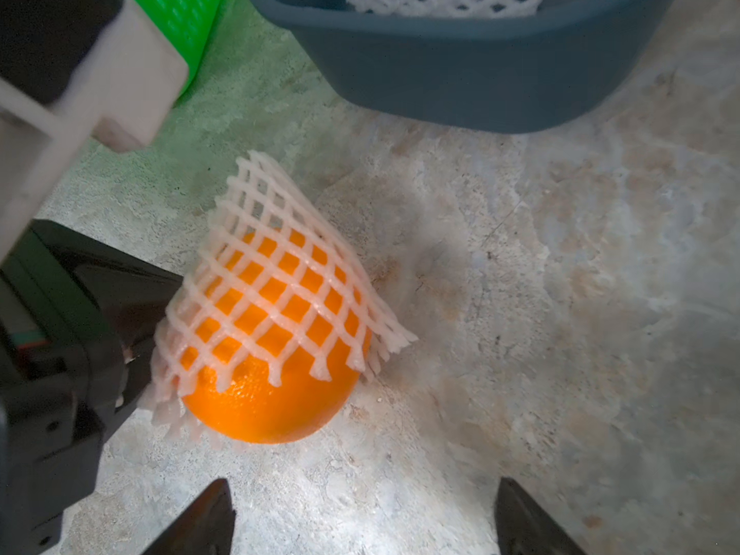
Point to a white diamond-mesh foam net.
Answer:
(275, 284)

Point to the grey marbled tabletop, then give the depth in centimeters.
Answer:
(575, 343), 13.6 centimeters

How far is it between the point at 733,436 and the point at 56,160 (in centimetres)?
21.1

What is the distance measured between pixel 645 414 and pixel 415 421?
0.273 ft

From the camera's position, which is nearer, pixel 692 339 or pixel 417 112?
pixel 692 339

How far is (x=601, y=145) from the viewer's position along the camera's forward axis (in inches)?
5.79

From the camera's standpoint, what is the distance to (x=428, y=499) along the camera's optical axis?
0.142 metres

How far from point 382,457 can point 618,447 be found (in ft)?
0.295

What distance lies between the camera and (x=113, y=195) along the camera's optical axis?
26.3 centimetres

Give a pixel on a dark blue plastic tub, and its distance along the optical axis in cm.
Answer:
(468, 76), 12.3 cm

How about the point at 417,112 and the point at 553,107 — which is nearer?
the point at 553,107

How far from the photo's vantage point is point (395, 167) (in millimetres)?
179

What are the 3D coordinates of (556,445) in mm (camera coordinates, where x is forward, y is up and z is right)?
(131, -59, 70)

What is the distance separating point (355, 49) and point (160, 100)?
0.226 ft

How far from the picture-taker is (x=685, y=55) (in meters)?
0.143

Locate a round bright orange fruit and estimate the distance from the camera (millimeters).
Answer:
(275, 407), 111 millimeters

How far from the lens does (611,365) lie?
13.0cm

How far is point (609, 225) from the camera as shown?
0.459ft

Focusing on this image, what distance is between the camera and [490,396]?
0.467 feet

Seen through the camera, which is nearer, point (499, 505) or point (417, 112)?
point (499, 505)

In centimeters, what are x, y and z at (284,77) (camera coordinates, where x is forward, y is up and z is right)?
(22.0, 11.5, -5.4)
